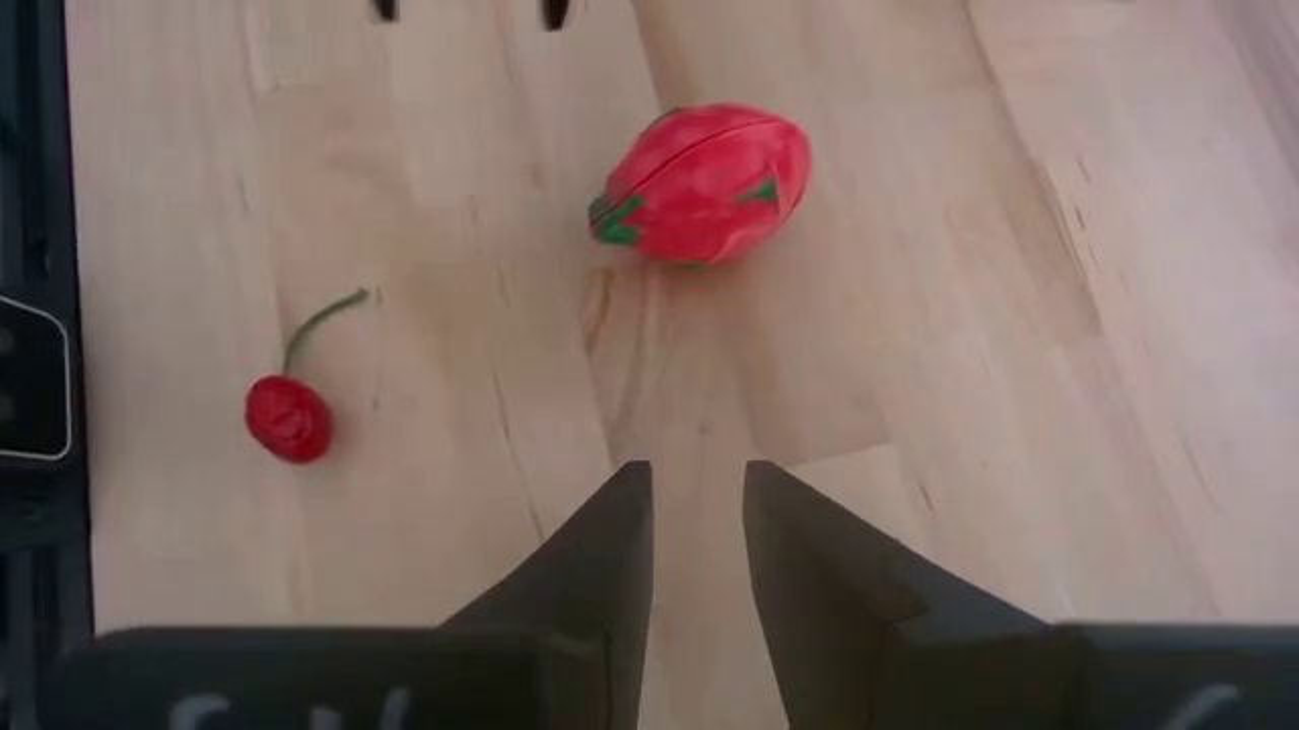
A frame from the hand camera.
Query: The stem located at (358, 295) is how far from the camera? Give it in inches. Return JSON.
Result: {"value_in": 8.4}
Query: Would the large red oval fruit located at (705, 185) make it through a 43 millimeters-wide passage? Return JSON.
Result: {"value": false}
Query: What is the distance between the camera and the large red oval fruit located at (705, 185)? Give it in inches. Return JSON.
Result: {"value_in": 7.3}
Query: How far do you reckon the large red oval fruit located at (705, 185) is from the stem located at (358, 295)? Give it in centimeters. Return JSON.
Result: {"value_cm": 11.7}
